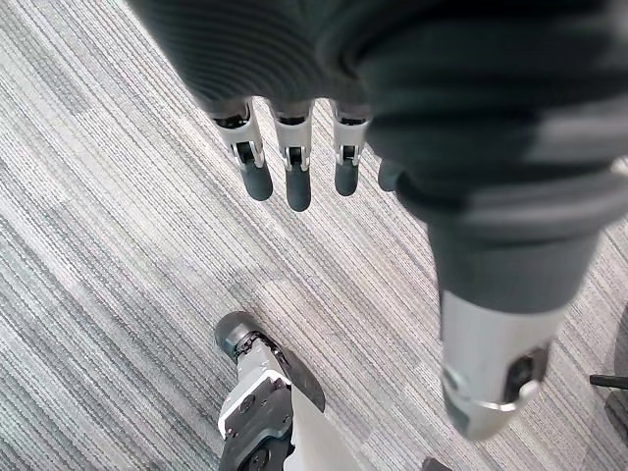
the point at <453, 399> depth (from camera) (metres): 0.071
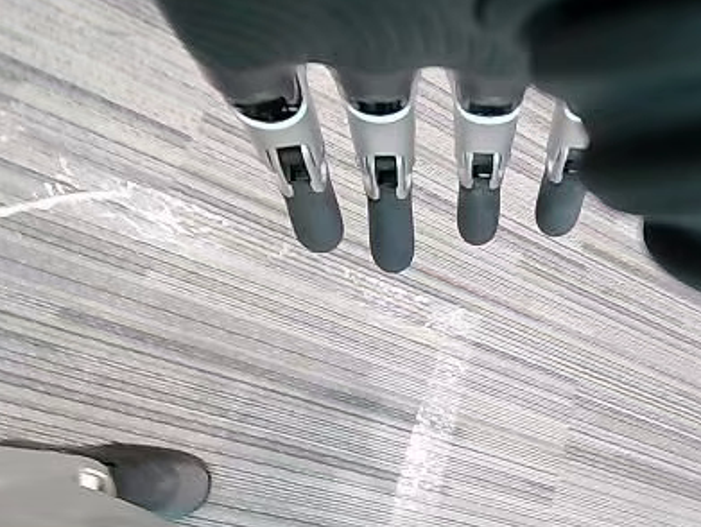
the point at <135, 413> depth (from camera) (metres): 0.508
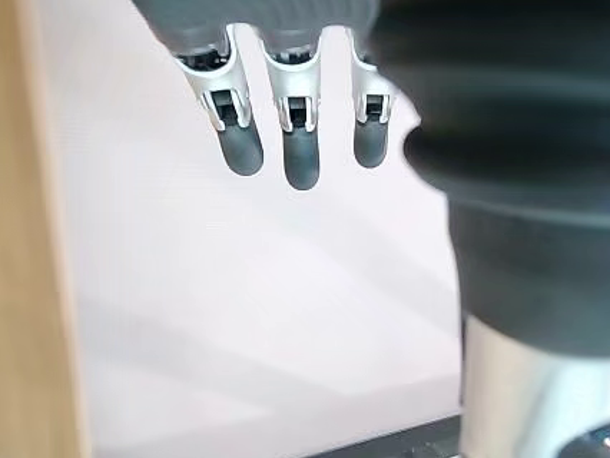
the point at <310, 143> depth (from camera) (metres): 0.148
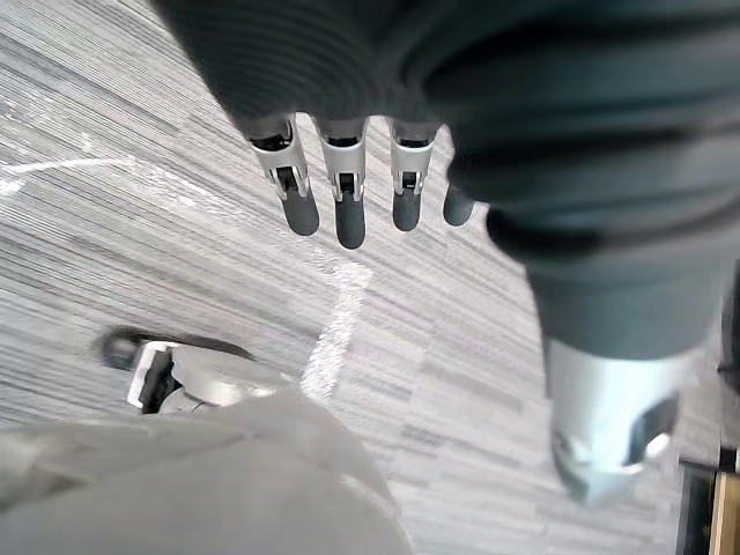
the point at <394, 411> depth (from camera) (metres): 0.636
